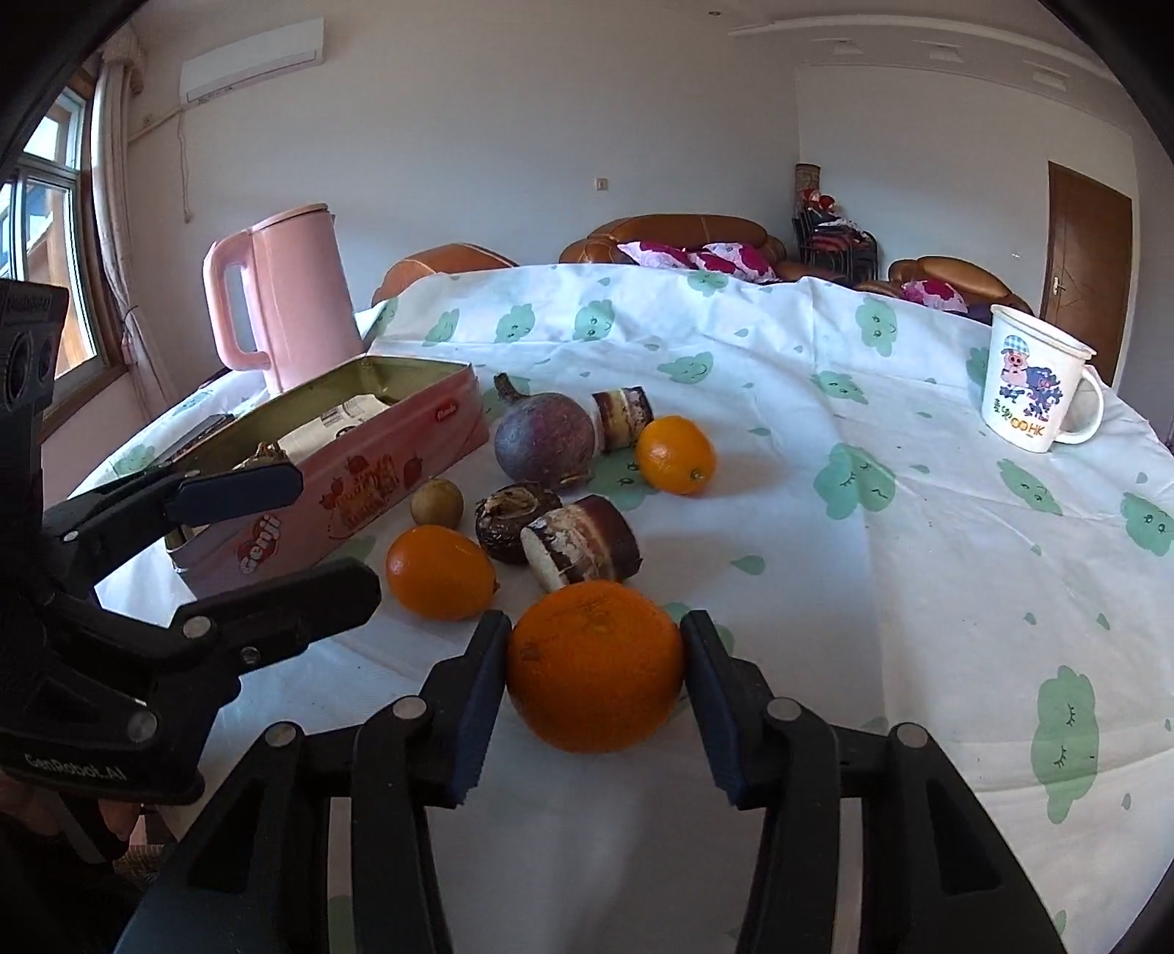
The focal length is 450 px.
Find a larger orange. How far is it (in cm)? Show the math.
Pixel: (674, 455)
Edge pixels: (648, 423), (700, 488)
Span in the image = sqrt((700 - 648)^2 + (488 - 423)^2) = 83 px
True span: about 3.9 cm
Depth = focal length * true span / span in the image = 450 * 3.9 / 83 = 21.1 cm
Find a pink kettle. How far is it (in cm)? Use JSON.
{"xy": [291, 266], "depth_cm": 36.7}
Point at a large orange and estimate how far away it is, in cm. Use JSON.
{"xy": [596, 657], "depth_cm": 9.6}
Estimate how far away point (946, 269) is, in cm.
238.8
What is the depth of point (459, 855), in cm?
9.0
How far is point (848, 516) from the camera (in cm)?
17.9
